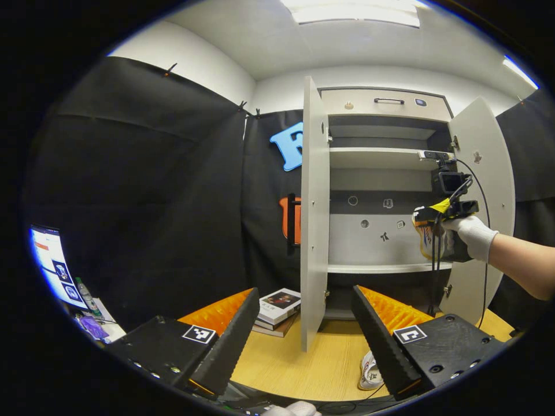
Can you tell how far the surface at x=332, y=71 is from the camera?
1.151 m

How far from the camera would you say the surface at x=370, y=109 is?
0.496 m

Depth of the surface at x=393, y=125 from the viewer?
0.533 m

